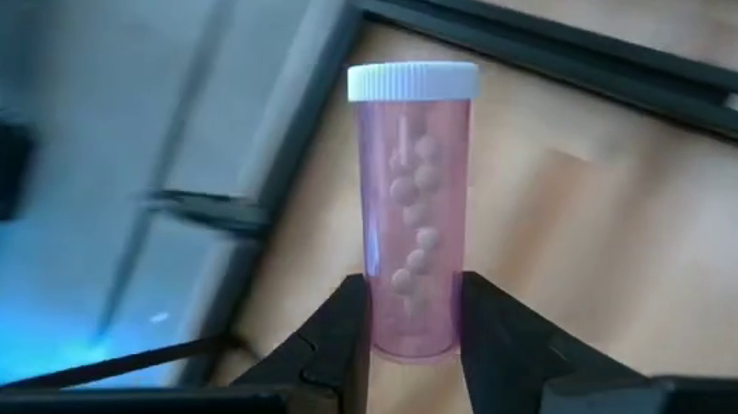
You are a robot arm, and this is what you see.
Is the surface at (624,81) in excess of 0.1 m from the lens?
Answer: yes
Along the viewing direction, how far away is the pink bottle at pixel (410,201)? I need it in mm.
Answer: 91 mm
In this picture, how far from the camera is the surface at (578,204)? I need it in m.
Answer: 0.201 m
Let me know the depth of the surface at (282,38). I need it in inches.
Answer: 12.2 in
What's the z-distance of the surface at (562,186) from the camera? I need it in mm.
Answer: 205 mm
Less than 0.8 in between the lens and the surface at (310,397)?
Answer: no
